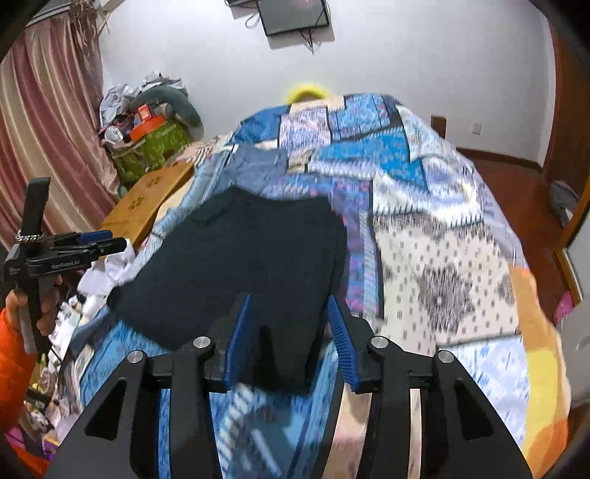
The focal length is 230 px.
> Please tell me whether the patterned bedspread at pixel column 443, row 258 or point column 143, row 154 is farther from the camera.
The farther one is point column 143, row 154.
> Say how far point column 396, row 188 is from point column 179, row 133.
Roughly 1.690 m in a straight line.
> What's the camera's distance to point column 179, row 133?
Maybe 1.454 m.
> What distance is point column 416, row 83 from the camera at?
Somewhere near 1.030 m.
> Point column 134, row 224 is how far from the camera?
Point column 134, row 224 sits about 0.614 m away.
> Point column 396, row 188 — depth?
It's about 0.342 m away.
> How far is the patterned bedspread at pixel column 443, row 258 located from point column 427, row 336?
Straight line: 0.124 m.
